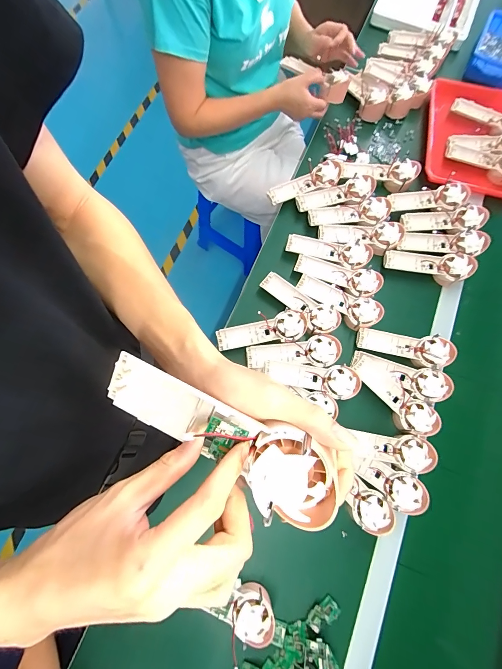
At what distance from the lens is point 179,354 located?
0.835 ft

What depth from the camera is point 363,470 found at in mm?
551

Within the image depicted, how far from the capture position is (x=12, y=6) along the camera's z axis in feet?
0.57

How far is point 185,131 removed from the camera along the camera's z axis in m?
0.80

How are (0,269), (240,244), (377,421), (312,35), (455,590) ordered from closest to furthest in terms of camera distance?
(0,269) → (377,421) → (312,35) → (455,590) → (240,244)

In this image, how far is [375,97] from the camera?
0.79 meters

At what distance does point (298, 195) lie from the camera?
726mm

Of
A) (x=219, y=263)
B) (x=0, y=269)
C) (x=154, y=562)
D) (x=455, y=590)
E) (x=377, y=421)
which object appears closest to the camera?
(x=154, y=562)

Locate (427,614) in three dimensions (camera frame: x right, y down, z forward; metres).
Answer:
(0.533, 0.842, 0.943)

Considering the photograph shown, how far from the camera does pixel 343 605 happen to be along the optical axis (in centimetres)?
53.0

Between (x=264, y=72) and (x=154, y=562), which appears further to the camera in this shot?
(x=264, y=72)

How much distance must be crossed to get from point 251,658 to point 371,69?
1331 mm

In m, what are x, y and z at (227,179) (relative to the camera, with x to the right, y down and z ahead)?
(-0.069, -0.455, 0.922)

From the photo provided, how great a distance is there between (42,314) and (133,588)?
179 millimetres

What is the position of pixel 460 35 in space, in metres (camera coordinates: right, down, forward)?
(0.596, -0.854, 0.893)

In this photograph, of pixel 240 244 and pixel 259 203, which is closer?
pixel 259 203

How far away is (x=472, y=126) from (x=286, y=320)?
29.43 inches

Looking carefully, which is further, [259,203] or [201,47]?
[259,203]

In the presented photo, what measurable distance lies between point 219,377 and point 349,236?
59.4cm

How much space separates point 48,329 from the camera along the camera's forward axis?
22.8cm

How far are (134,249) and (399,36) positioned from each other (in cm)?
106.5

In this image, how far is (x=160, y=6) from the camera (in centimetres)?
56.4

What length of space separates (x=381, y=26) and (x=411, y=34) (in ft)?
0.34
